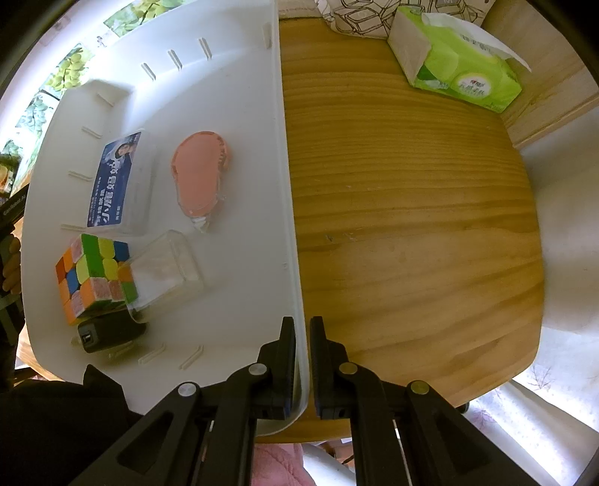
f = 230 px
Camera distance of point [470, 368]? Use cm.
16 cm
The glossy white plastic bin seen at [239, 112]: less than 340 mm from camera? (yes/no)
yes
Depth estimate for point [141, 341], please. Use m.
0.16 m
